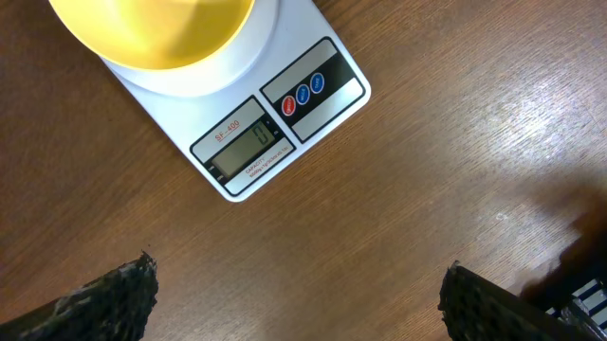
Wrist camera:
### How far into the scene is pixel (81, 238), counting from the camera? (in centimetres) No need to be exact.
27 cm from the camera.

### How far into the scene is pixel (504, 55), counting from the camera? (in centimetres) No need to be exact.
27 cm from the camera.

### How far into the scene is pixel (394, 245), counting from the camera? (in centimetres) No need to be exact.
29 cm from the camera.

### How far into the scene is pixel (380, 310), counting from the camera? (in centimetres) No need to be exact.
30 cm from the camera.

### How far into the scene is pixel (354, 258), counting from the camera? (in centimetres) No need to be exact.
29 cm from the camera.

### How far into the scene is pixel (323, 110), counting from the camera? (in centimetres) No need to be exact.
25 cm from the camera.

